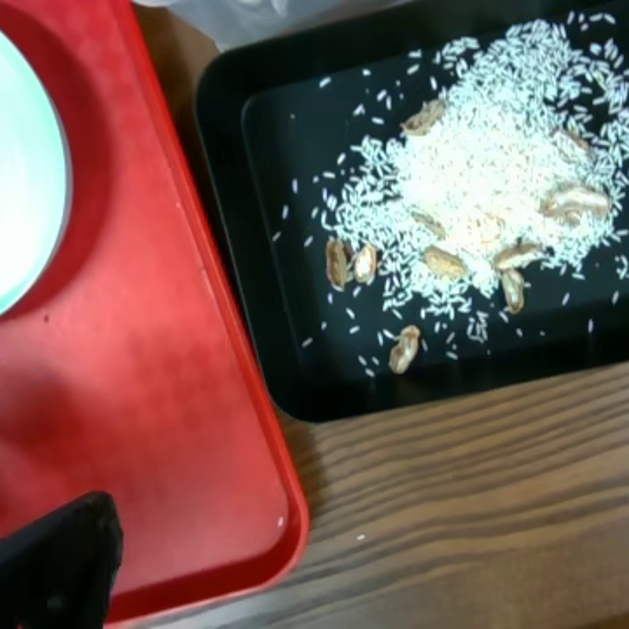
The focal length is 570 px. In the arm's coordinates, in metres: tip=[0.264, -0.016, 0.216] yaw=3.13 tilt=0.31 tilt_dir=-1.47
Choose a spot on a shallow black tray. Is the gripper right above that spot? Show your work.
Shallow black tray: at (278, 124)
Going straight down, the gripper lands at: (407, 326)
Error right in the image ≈ -0.070 m
Error up in the image ≈ 0.109 m
Image right, in the arm's axes = (cos(yaw), sin(yaw)) = (cos(3.13), sin(3.13)) = (-1.000, 0.012)
Image up, in the arm's axes = (-sin(yaw), cos(yaw)) = (-0.012, -1.000)
Move = error right × image right + error up × image up = -0.070 × (-1.000, 0.012) + 0.109 × (-0.012, -1.000) = (0.069, -0.110) m
Target = tip + move = (0.264, -0.016) + (0.069, -0.110) = (0.333, -0.126) m
Length of the move = √(0.069² + (-0.110)²) = 0.130 m
Lined up (within 0.02 m)? 0.130 ≥ 0.02, so no
